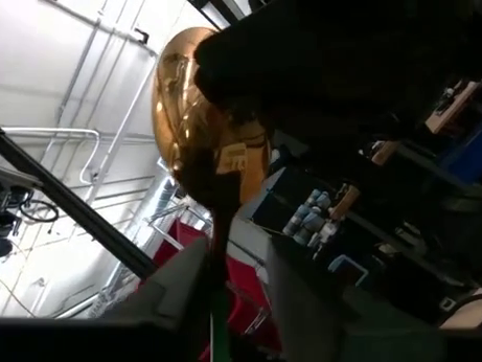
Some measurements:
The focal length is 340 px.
- offset from gripper axis to the gold bowl at (197, 115): Left 1.3 centimeters; up 4.2 centimeters
